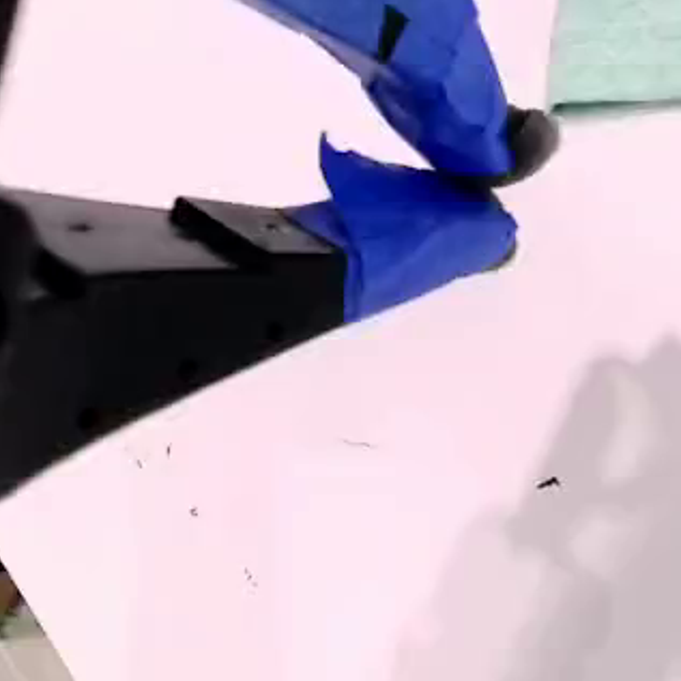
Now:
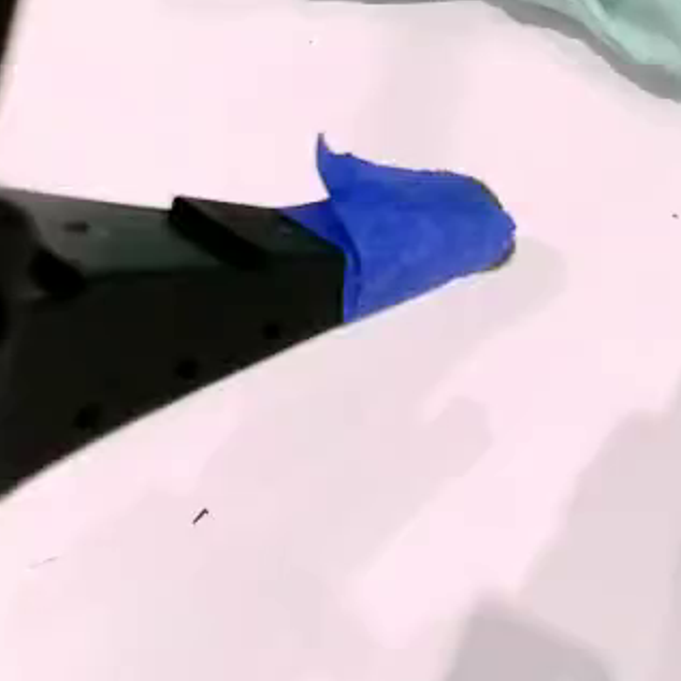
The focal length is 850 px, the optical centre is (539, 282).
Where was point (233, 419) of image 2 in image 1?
[618, 375]
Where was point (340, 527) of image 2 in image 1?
out of view
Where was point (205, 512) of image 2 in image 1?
[562, 476]
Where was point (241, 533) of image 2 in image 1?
[614, 531]
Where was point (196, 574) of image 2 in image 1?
[544, 551]
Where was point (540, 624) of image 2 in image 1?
out of view
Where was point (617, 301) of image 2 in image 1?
out of view
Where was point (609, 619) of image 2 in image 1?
out of view
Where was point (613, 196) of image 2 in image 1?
out of view
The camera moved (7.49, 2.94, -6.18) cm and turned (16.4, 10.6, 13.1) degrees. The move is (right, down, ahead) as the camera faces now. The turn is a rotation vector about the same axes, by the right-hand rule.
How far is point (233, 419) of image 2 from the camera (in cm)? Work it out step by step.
Same point in image 1: (618, 375)
Lens distortion: small
Without the rotation = (618, 375) rotated by (-16.4, -10.6, -13.1) degrees = (510, 631)
Shift in x = 510 − 233 = 277 px
Pixels from centre = 510 − 539 = -29 px
Depth = (focal length × move right − pixels from centre × move ahead) / shift = (850 × 7.49 − (-29) × (-6.18)) / 277 = (6366.5 − 179.22) / 277 = 6187.28 / 277 = 22.3 cm
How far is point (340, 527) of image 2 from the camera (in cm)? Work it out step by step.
Same point in image 1: out of view, so can't triangulate
Estimated depth ≈ 19.2 cm
